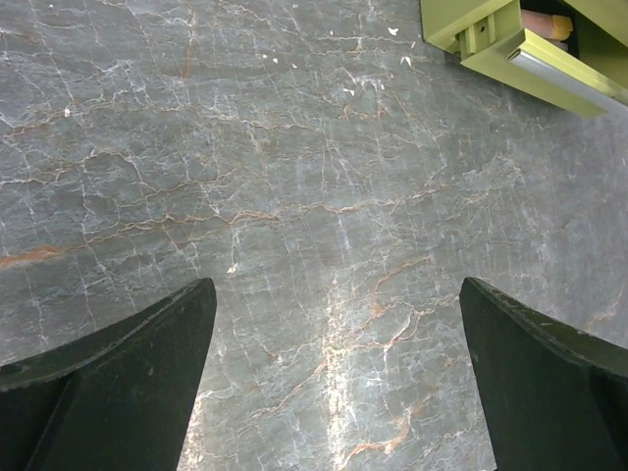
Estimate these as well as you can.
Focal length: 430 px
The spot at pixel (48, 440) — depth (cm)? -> About 6.8cm.
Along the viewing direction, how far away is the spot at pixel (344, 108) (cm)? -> About 29.3cm.
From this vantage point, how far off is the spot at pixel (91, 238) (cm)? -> About 20.0cm.
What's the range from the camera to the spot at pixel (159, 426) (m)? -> About 0.107m.
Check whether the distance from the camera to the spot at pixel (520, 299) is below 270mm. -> No.
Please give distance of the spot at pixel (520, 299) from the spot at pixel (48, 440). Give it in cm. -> About 39.6cm.
